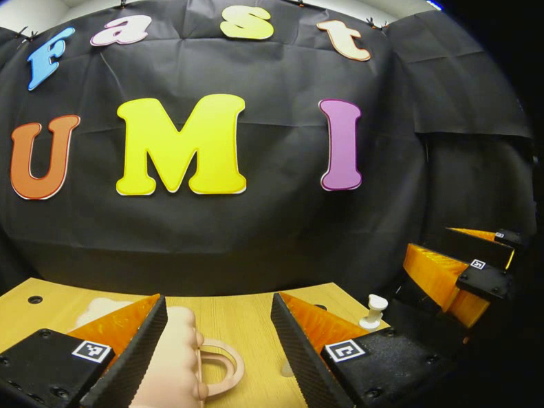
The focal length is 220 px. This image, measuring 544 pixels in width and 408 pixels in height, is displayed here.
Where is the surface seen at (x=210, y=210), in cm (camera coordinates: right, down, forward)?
(-15.6, 2.0, 54.1)

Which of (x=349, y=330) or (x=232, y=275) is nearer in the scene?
(x=349, y=330)

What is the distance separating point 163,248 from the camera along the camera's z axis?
0.515 metres

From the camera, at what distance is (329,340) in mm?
77

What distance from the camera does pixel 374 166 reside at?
26.16 inches

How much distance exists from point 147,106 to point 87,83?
27.3 cm

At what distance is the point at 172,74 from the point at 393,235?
0.949m

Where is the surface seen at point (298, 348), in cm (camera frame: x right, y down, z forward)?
(1.6, 7.2, 7.6)

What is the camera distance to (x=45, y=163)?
1.233ft

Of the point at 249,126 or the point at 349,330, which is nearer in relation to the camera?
the point at 349,330

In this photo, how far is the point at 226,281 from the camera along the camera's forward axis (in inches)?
22.93

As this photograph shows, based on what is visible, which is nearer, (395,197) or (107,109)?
(107,109)

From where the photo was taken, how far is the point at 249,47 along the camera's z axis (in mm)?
524

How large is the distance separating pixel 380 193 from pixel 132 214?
2.517ft

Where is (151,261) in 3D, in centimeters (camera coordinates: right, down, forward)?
(-32.1, 18.2, 50.9)

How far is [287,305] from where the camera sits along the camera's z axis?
116 millimetres

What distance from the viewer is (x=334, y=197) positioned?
2.085ft

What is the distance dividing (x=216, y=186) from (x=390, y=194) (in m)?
0.592

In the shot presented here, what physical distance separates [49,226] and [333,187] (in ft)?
2.927

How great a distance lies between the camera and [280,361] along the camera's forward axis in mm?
344

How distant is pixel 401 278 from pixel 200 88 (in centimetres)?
107.5
